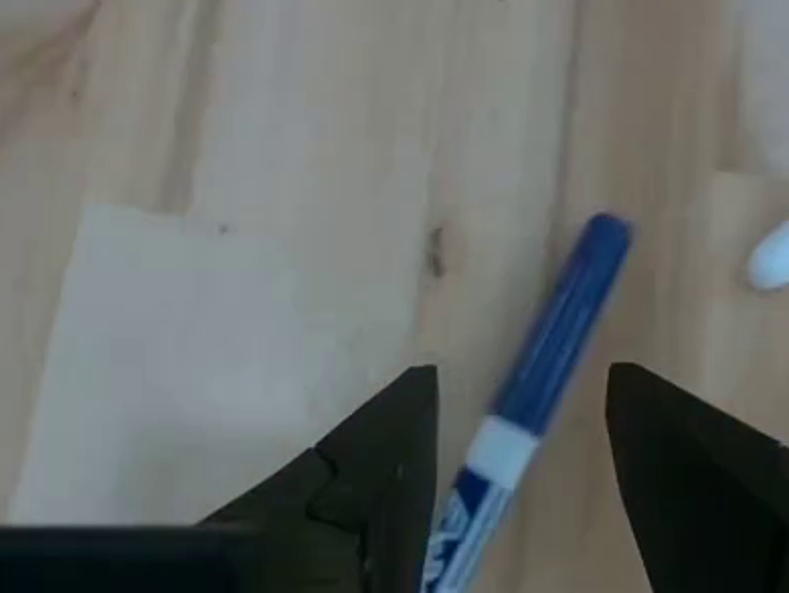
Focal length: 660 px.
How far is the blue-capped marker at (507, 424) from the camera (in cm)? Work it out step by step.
True size: about 1.1 cm
Opposite edges: (488, 415), (540, 441)
Apparent size = sqrt((540 - 488)^2 + (441 - 415)^2) = 58 px
Depth = focal length * true size / apparent size = 660 * 1.1 / 58 = 12.5 cm
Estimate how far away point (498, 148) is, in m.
0.138
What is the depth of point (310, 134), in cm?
13.5
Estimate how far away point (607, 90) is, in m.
0.142
